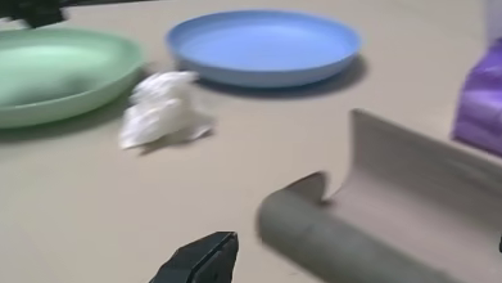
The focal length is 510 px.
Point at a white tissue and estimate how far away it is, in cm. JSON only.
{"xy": [167, 111], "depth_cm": 34.3}
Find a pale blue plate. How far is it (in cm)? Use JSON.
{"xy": [256, 49], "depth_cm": 51.0}
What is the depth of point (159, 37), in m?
0.54
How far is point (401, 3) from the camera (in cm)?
73.1
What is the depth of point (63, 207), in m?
0.28
